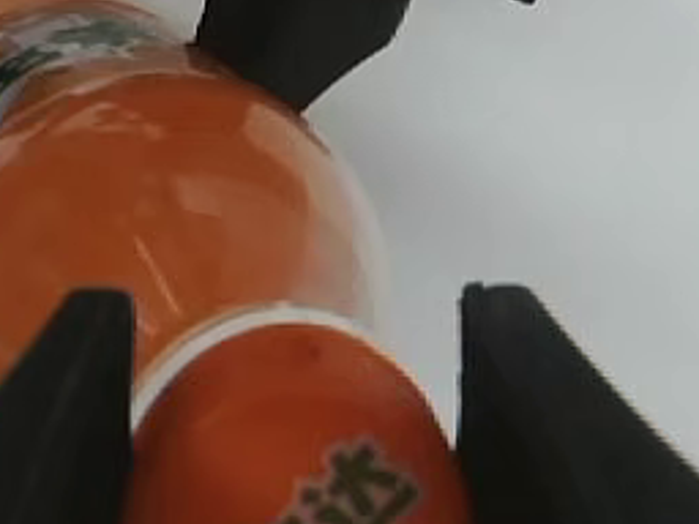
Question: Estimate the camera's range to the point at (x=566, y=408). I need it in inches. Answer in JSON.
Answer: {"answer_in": 3.8}

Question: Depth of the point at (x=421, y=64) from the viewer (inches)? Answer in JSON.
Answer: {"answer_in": 14.1}

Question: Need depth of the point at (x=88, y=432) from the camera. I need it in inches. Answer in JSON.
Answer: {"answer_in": 3.8}

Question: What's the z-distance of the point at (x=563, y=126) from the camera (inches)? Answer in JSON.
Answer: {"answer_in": 14.8}

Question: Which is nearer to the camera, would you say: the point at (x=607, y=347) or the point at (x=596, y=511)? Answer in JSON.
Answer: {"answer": "point at (x=596, y=511)"}

